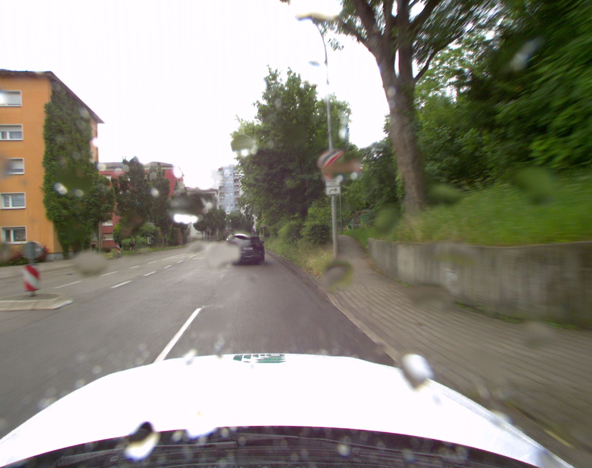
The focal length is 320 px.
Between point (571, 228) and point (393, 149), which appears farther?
point (393, 149)

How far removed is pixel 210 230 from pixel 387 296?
72.4m

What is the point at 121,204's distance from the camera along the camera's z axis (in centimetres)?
3231

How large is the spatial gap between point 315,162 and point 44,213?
73.7 feet

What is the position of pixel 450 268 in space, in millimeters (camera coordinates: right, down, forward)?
(2936, 675, 6600)

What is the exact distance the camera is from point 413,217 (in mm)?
7930

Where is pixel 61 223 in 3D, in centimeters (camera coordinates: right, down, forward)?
(-1995, -87, 2426)

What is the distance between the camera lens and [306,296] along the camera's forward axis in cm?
785

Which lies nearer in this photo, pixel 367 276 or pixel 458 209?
pixel 458 209

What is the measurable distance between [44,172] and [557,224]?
3072cm

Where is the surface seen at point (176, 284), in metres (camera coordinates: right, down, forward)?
(-3.78, 1.56, 9.49)

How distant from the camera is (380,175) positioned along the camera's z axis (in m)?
11.1

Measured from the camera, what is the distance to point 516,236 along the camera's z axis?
5.39m

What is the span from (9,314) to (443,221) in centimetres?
990

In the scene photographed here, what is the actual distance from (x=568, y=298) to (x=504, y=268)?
80 cm

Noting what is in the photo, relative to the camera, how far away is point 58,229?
948 inches

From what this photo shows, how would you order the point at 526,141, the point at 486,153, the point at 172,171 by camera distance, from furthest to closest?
the point at 172,171 > the point at 486,153 > the point at 526,141

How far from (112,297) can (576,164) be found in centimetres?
1122

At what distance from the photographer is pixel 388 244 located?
31.6 feet

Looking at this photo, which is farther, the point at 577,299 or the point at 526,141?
the point at 526,141

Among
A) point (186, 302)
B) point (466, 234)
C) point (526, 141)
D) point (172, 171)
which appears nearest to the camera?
point (466, 234)

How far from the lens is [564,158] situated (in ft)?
24.9

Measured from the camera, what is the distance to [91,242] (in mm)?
27414
